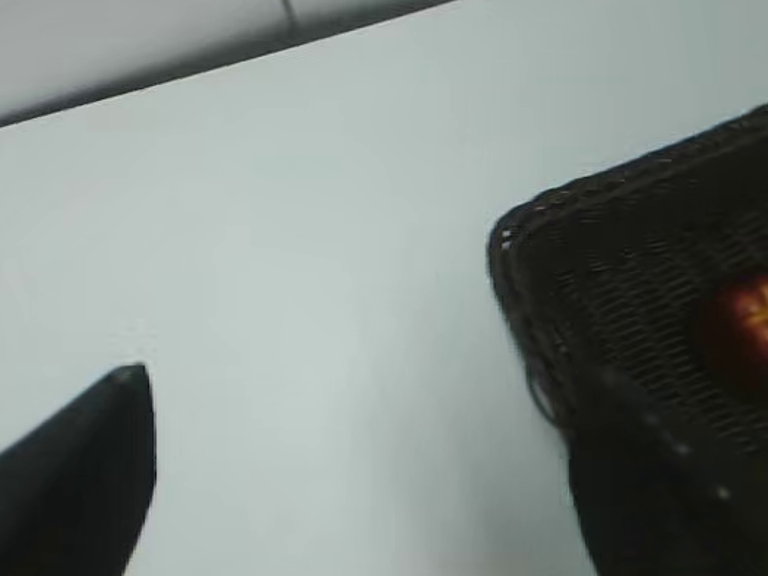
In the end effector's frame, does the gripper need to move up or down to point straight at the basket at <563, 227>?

Move down.

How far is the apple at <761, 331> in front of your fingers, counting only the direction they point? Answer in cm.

The apple at <761, 331>: 24.2 cm.

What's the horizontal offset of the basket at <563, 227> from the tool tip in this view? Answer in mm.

Just about 132 mm to the right.

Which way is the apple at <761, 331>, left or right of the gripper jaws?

Right!

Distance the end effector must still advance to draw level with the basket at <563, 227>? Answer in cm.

Roughly 31.6 cm ahead of the tips.

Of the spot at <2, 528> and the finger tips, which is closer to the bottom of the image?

The spot at <2, 528> is nearer the bottom of the image than the finger tips.

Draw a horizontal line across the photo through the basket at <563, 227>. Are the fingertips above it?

No.

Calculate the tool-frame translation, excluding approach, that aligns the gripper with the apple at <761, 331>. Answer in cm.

Go 21.9 cm to the right and 12.0 cm down.

